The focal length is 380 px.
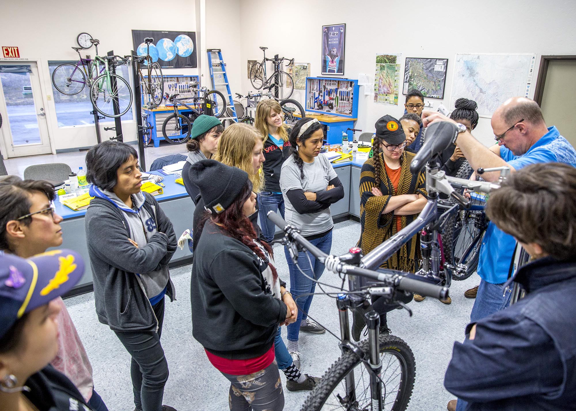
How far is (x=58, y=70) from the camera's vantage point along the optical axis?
27.3ft

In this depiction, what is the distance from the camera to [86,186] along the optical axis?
150 inches

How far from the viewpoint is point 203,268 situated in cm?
143

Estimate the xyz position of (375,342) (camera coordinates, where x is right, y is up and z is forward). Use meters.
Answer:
(0.31, -0.48, 1.35)

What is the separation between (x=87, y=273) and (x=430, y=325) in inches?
111

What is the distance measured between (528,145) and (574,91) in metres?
3.76

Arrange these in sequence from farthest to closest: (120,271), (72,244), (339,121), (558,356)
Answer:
(339,121) → (72,244) → (120,271) → (558,356)

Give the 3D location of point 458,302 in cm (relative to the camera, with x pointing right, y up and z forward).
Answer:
(143, -81, 322)

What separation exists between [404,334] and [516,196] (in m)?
2.16

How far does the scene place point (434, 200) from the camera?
155 centimetres

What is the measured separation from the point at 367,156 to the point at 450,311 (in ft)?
8.00

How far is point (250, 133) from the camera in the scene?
6.95 feet

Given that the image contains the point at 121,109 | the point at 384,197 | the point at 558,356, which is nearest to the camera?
the point at 558,356

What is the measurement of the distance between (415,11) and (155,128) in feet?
20.7

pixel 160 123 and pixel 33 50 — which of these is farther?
pixel 160 123

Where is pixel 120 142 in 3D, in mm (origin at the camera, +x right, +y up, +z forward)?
(-819, 307, 1874)

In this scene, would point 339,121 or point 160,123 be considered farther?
point 160,123

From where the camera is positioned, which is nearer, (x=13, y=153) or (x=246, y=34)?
(x=13, y=153)

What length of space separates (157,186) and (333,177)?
5.87ft

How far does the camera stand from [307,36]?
8531 millimetres

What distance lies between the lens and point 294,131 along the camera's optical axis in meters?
2.58

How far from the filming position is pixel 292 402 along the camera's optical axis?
2.22 meters

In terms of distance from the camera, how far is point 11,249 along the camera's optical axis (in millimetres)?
1350
